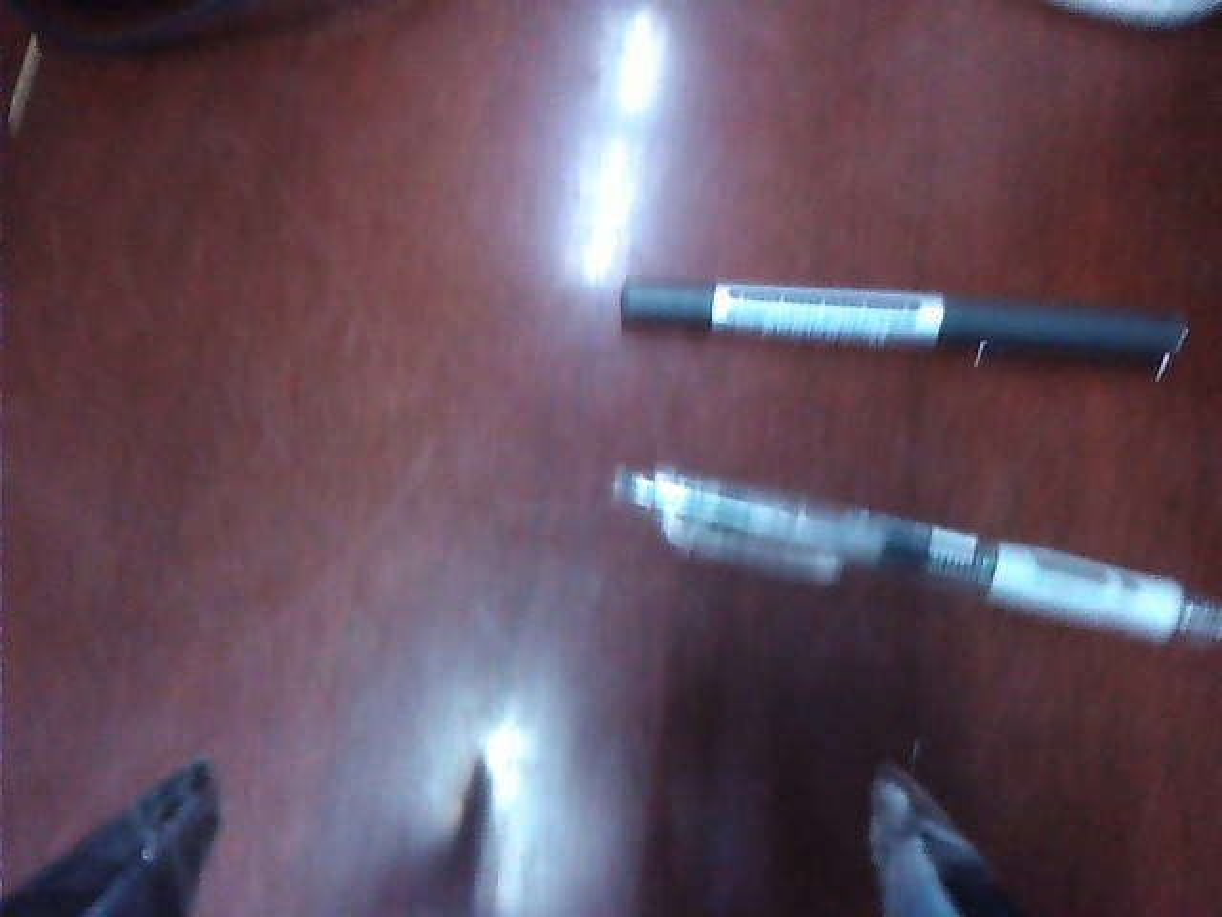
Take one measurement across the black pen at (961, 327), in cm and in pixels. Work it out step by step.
True size ≈ 13.6 cm
Opposite edges: (621, 296), (1178, 347)
Apparent size = √((1178 − 621)² + (347 − 296)²) = 559 px
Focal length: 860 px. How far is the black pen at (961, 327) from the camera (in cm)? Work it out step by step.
Depth = focal length × true size ÷ apparent size = 860 × 13.6 ÷ 559 = 20.9 cm
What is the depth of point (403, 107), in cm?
24.3
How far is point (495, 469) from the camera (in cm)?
21.0
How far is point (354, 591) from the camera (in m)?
0.202
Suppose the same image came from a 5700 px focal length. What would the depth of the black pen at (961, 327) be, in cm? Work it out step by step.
Depth = focal length × true size ÷ apparent size = 5700 × 13.6 ÷ 559 = 138.7 cm
